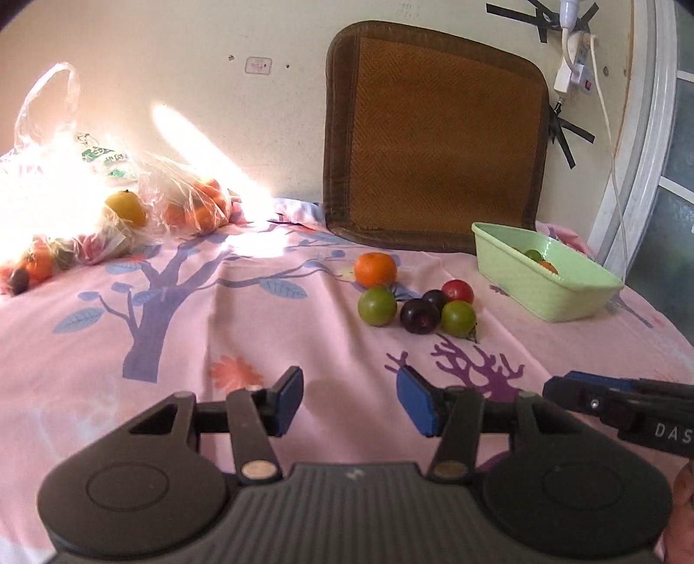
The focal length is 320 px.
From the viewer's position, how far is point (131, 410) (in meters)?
0.131

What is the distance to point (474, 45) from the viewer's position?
1.135 feet

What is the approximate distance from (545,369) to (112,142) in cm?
49.6

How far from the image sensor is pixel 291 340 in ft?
0.676

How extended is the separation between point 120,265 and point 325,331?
21.5 centimetres

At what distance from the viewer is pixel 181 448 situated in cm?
6.1

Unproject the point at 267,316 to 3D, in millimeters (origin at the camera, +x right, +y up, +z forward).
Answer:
(-62, -13, 224)

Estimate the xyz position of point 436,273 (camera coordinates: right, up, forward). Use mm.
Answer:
(86, 27, 334)

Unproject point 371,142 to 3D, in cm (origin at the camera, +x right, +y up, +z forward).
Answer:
(2.2, 21.5, 40.7)

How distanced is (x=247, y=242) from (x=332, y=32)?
303 millimetres

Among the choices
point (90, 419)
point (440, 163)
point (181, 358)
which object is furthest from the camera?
point (440, 163)

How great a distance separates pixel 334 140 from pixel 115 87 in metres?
0.331

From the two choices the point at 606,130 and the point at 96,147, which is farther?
the point at 606,130

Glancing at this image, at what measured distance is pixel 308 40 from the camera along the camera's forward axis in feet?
1.047

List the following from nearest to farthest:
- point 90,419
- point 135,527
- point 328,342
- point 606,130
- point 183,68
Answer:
1. point 135,527
2. point 90,419
3. point 328,342
4. point 183,68
5. point 606,130

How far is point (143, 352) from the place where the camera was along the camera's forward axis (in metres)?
0.167

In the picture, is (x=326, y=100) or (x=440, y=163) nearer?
(x=326, y=100)

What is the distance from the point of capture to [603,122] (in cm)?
46.2

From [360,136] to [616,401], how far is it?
412 mm

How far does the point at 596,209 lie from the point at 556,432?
762 millimetres

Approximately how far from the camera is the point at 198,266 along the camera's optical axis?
269 mm

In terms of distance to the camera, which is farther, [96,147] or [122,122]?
[122,122]

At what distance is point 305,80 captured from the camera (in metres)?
0.351
